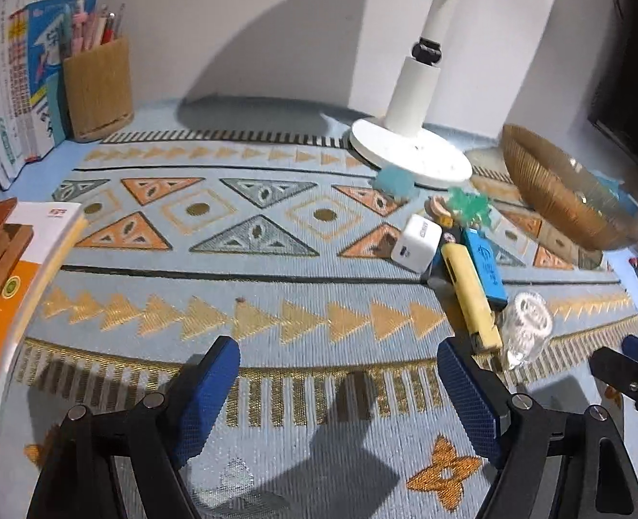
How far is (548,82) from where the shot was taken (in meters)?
0.326

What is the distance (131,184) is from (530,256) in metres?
0.389

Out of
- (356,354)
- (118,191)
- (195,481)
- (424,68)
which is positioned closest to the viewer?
(195,481)

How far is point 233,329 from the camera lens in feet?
0.499

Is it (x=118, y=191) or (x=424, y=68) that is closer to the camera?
(x=118, y=191)

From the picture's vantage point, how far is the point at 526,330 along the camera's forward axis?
0.538 feet

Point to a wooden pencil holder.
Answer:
(97, 87)

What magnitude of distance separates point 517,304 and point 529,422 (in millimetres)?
153

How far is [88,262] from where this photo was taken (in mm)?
160

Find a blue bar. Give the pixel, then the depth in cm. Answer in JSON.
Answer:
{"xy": [484, 266], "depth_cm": 20.2}

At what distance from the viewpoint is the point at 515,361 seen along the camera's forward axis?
0.154 meters

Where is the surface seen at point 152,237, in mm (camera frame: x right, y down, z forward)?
(-117, -15, 185)

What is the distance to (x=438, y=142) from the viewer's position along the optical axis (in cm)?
35.2

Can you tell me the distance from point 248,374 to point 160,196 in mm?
165

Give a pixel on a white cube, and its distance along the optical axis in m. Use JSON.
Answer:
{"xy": [416, 241], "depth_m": 0.187}

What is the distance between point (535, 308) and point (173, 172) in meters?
0.326

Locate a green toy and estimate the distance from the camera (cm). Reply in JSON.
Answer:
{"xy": [469, 206], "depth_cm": 24.4}

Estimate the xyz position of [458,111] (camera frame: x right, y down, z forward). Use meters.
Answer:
(0.217, -0.235, 0.391)

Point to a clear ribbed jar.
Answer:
(527, 329)

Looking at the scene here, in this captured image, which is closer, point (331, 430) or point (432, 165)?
point (331, 430)

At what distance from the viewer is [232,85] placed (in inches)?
13.73

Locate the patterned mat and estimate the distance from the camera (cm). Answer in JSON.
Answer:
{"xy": [252, 286], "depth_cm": 17.3}

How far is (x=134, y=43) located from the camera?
271mm
